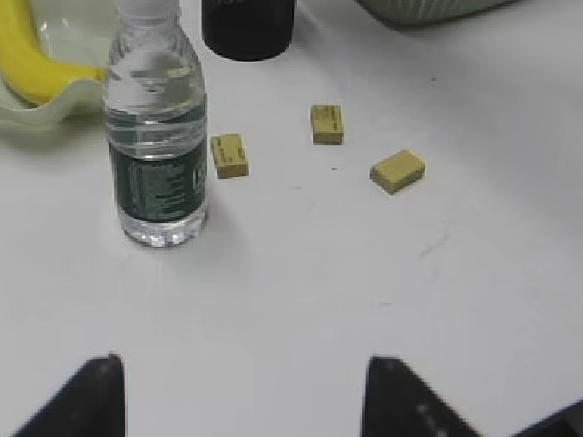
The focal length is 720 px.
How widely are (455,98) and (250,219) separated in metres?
0.21

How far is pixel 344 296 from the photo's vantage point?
43.9 centimetres

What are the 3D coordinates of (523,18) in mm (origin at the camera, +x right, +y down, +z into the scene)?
(203, -176, 665)

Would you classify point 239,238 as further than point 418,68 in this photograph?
No

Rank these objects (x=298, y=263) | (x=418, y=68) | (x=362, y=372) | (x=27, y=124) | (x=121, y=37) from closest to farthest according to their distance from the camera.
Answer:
(x=121, y=37) < (x=362, y=372) < (x=298, y=263) < (x=27, y=124) < (x=418, y=68)

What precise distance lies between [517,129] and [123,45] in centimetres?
32.4

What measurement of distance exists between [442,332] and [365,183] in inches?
4.90

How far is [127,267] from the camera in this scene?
1.436 feet

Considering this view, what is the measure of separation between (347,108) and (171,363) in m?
0.26

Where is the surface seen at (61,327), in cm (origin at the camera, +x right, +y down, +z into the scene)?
(-13.1, 6.2, 40.5)

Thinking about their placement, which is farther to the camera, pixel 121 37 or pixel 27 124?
pixel 27 124

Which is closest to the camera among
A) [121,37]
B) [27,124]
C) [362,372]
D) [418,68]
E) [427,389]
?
[427,389]

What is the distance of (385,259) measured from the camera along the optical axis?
461 millimetres

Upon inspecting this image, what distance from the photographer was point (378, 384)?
0.11 meters

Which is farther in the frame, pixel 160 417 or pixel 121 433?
pixel 160 417

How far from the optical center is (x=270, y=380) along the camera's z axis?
1.295 feet

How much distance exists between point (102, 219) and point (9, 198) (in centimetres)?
6.6

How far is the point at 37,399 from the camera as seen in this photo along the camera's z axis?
37.3 centimetres

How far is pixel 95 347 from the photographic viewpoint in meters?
0.40

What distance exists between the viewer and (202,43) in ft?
2.00

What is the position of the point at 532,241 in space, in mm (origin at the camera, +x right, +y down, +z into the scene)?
(152, 15, 481)

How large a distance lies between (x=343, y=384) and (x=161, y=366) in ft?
0.33

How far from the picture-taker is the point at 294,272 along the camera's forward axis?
17.62 inches
